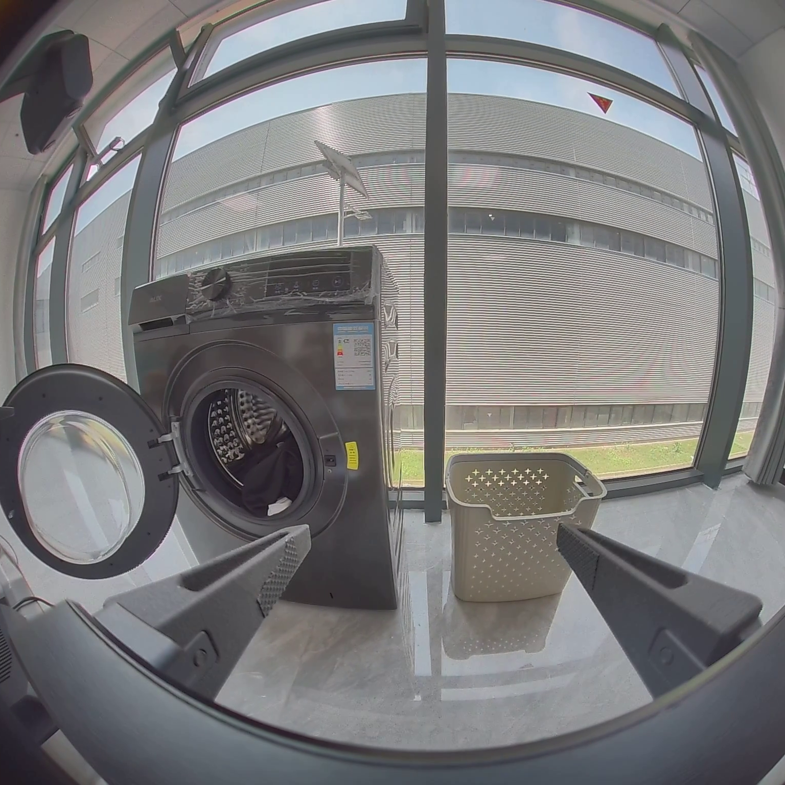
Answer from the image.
For a two-finger grasp, how wide is the sticker at 354,361? 0.068 m.
Need to know how long the sticker at 354,361 is before moving on. 0.109 m.
